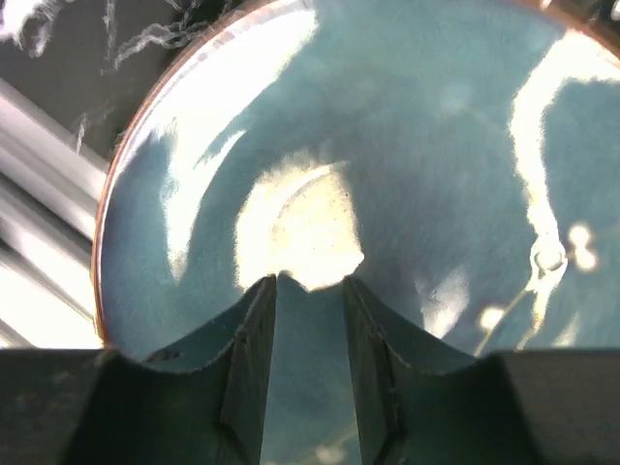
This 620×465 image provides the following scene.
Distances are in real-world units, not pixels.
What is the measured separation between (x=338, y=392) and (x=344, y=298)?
41 mm

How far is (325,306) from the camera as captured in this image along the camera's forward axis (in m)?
0.158

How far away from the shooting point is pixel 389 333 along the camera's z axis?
0.088 metres

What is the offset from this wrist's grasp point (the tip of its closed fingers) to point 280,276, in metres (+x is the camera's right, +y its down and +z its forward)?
(-0.012, -0.003, 0.008)

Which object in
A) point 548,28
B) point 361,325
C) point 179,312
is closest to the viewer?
point 361,325

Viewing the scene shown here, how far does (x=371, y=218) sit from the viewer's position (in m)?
0.152

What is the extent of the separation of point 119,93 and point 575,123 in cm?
18.8

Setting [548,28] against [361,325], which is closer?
[361,325]

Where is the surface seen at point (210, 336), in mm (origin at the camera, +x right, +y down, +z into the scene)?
(-24, 23, 87)

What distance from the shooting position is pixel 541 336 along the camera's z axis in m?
0.151

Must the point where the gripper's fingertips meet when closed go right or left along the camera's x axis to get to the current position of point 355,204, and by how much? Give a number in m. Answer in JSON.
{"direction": "right", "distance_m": 0.018}

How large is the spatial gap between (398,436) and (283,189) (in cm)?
10.8

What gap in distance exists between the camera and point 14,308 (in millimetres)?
174

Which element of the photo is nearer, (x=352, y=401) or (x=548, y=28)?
(x=548, y=28)

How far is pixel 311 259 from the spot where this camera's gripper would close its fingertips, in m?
0.012

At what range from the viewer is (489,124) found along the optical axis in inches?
5.57

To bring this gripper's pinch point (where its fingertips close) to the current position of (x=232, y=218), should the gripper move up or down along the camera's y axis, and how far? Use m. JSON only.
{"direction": "up", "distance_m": 0.027}

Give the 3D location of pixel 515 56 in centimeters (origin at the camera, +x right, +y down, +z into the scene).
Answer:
(7.1, -6.3, 13.2)

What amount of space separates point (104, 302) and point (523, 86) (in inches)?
7.00

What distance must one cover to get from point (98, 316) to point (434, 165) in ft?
0.475

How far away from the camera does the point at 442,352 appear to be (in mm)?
75

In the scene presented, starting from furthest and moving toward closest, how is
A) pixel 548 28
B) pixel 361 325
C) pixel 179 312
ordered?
pixel 179 312, pixel 548 28, pixel 361 325

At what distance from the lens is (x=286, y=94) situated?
0.145m

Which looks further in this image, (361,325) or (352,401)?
(352,401)

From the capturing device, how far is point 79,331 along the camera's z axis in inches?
6.82

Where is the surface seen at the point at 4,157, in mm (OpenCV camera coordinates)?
(-144, -37, 175)

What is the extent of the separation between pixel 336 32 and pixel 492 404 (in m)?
0.137
